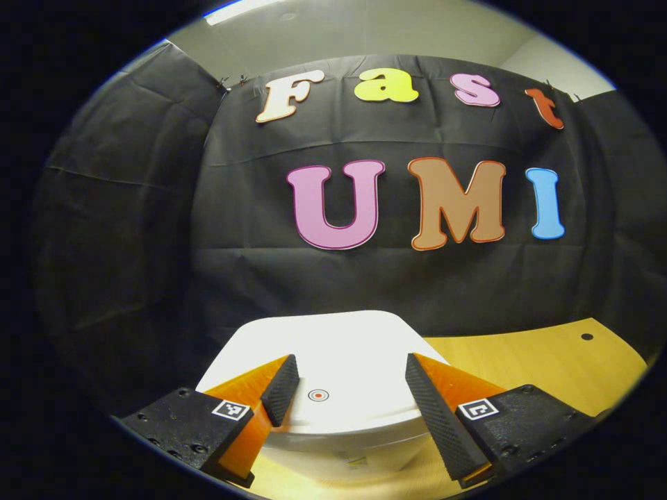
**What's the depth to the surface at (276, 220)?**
72.7 cm.

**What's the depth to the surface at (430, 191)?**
57.3 cm.

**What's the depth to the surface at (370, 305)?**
69.4 cm.

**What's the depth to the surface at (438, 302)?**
63.1 cm.

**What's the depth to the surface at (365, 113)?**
59.2 cm.

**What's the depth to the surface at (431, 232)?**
59.5 cm.

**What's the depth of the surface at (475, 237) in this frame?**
56.3 cm.

